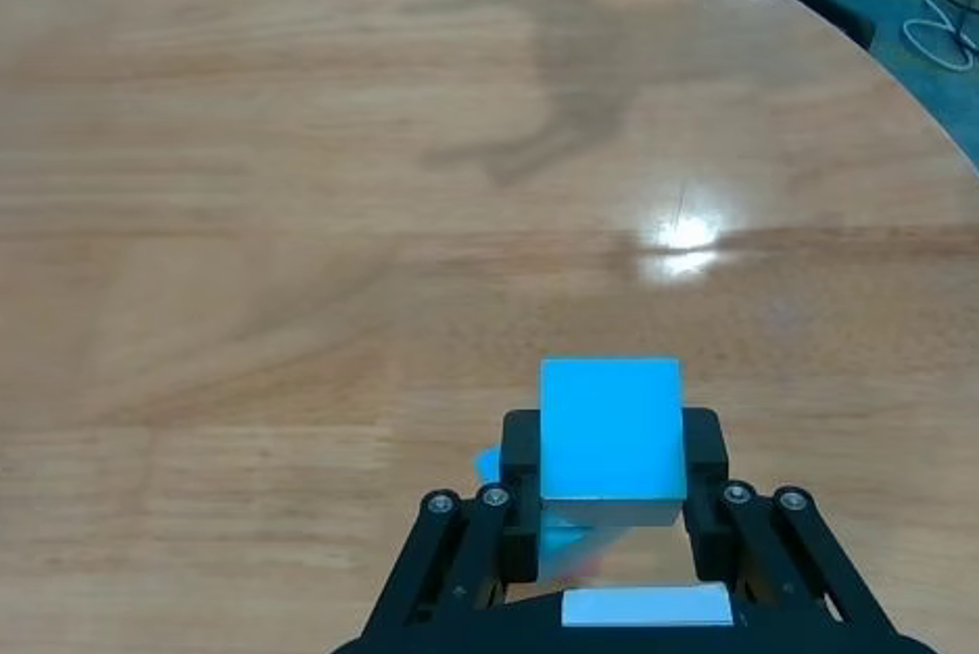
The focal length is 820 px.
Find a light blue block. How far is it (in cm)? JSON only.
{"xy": [614, 450], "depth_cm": 16.4}
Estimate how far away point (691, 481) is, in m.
0.16
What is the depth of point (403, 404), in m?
0.28
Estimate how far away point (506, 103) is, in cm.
35.0
